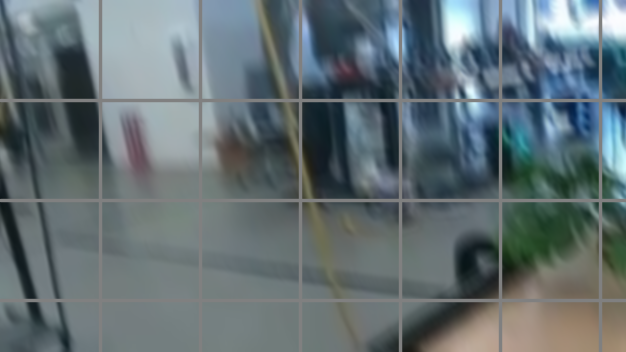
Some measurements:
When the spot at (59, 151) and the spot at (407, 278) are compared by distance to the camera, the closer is the spot at (407, 278).
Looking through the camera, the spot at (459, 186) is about 3.9 m away.
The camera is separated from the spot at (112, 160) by 5.5 m.
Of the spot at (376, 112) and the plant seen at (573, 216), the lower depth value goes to the plant seen at (573, 216).
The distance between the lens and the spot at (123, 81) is 5.3 m.
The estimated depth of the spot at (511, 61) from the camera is 4.3 m.
